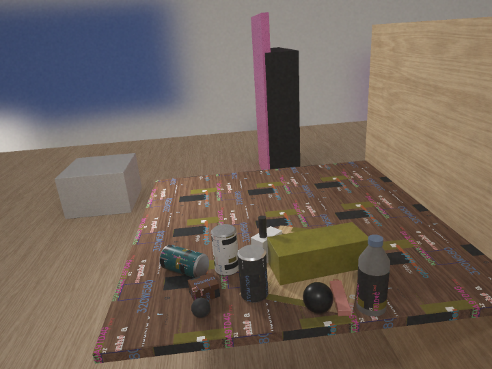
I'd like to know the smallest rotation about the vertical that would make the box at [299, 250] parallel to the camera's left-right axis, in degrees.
13°
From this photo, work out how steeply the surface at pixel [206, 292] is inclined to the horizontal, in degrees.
90°
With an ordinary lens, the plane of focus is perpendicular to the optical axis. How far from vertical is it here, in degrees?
22°
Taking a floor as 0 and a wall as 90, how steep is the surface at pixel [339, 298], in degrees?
0°
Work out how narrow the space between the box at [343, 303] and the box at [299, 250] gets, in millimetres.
38mm
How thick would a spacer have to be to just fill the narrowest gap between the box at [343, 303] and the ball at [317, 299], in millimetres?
12mm
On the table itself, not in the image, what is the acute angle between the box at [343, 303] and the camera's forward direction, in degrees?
3°
